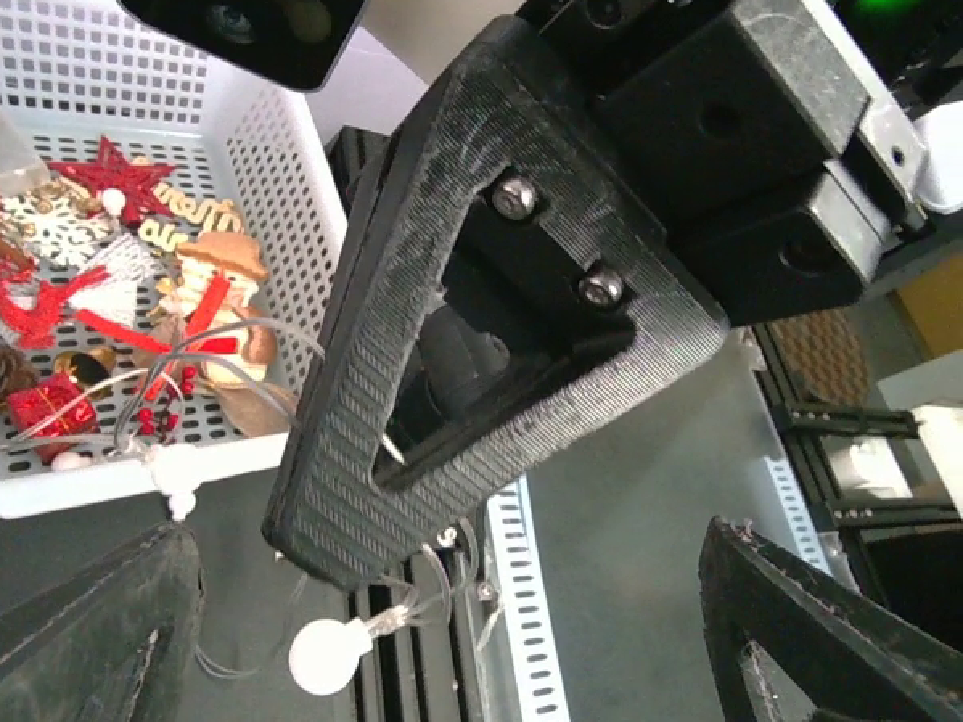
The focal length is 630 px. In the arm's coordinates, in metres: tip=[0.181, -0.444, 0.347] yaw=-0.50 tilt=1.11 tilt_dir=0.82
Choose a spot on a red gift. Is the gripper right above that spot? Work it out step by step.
Red gift: at (32, 407)
Spot straight below the gripper: (181, 707)
Offset right in the image ≈ -0.118 m
Offset up in the image ≈ 0.139 m
Image right, in the arm's axes = (cos(yaw), sin(yaw)) = (cos(-0.50), sin(-0.50)) = (0.878, -0.479)
Image up, in the arm's axes = (-sin(yaw), cos(yaw)) = (0.479, 0.878)
Move = offset right × image right + offset up × image up = -0.118 × (0.878, -0.479) + 0.139 × (0.479, 0.878) = (-0.037, 0.179) m
New position = tip + move = (0.181, -0.444) + (-0.037, 0.179) = (0.144, -0.265) m
Length of the move = √((-0.037)² + 0.179²) = 0.183 m
Lined up (within 0.02 m)? 0.183 ≥ 0.02, so no
